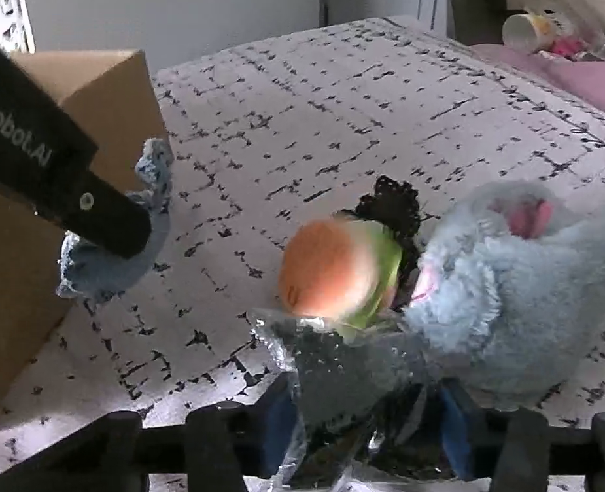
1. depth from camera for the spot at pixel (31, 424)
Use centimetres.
Its depth is about 19 centimetres.
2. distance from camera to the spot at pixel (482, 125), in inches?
It's roughly 14 inches from the lens.
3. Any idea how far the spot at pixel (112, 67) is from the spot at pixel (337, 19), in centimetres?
Looks like 143 centimetres.
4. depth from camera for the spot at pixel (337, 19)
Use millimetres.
Depth: 1487 millimetres.
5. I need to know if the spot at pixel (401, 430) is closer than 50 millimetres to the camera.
No.
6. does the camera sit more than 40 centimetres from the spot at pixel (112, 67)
No.
